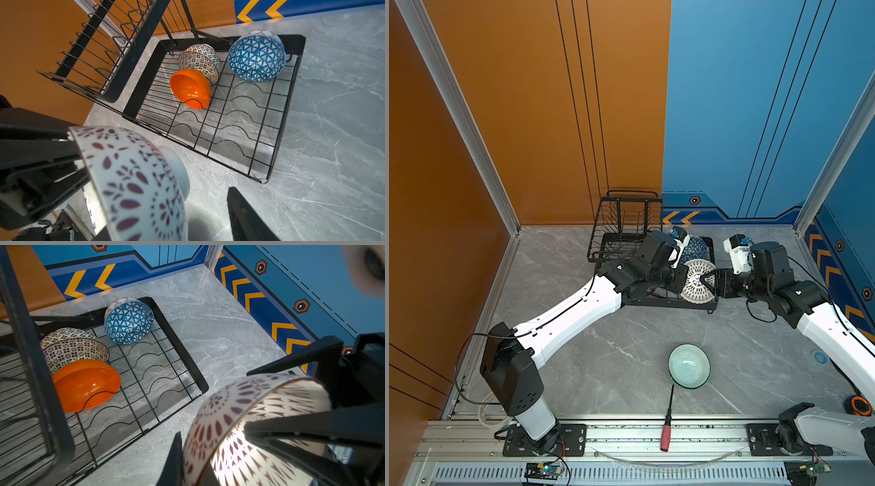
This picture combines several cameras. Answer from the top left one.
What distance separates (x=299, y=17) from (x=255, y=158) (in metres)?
0.38

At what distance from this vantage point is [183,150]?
36.6 centimetres

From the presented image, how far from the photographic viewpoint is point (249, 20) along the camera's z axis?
17.40 inches

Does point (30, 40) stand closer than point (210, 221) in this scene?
No

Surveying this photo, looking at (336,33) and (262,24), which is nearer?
(336,33)

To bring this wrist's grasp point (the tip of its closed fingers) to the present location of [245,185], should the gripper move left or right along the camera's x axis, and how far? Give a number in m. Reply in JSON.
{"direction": "right", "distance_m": 0.121}

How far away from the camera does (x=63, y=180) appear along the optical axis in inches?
4.36

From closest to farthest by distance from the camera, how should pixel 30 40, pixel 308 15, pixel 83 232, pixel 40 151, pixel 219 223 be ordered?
pixel 40 151, pixel 219 223, pixel 308 15, pixel 83 232, pixel 30 40

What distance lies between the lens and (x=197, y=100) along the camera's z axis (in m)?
0.37

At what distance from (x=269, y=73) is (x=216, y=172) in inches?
9.76

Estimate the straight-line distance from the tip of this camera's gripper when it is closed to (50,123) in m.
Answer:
0.11

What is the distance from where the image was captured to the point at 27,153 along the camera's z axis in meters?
0.08

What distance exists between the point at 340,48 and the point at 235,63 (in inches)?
8.58

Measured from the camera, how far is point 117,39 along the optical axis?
74.3 cm

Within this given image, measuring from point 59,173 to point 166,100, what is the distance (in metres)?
0.35

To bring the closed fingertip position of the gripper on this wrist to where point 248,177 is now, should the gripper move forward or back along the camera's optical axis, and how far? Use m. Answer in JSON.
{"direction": "forward", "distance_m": 0.189}

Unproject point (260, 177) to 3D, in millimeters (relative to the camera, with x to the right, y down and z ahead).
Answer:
(148, 117, 275)

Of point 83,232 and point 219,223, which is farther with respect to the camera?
point 83,232

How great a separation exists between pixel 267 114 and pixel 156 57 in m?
0.39

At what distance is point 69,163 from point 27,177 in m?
0.03

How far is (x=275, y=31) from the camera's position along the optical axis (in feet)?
1.22

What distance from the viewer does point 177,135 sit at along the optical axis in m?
0.39

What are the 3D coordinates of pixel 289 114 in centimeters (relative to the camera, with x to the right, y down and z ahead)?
(22.0, -0.3, 29.1)

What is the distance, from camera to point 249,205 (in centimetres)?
7.5

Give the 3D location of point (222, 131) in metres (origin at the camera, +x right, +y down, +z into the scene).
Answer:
(0.088, 0.035, 0.337)

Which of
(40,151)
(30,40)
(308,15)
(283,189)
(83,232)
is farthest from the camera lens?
(30,40)

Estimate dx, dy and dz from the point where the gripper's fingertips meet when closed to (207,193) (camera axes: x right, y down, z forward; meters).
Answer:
(0.045, 0.113, 0.210)
